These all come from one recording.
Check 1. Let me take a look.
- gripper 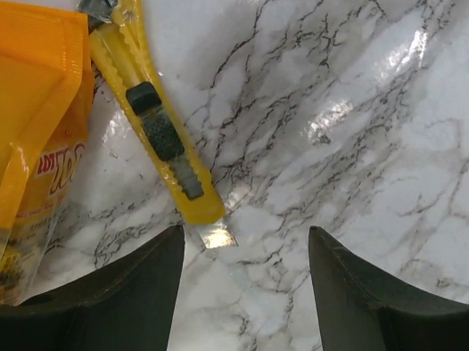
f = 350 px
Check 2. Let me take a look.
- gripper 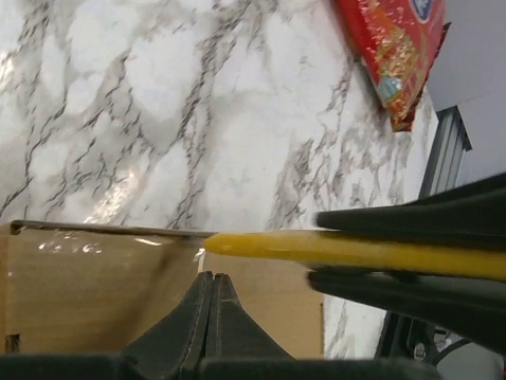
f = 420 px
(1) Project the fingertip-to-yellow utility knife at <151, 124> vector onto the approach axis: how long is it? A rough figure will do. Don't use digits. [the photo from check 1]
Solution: two inches
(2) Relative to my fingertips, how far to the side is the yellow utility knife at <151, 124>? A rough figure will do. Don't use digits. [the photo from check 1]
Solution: left two inches
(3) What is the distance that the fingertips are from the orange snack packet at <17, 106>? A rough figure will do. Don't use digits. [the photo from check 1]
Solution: four inches
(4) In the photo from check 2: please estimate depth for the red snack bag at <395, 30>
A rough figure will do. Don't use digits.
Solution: sixteen inches
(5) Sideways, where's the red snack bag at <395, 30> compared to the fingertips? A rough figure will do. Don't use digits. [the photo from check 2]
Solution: right seven inches
